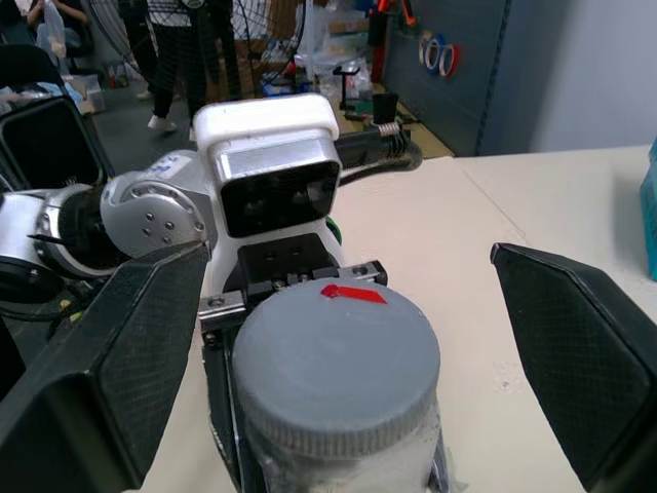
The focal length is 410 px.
Measure the width of the grey ribbed lid located at [336, 374] from the image. Answer in m.

roughly 0.041m

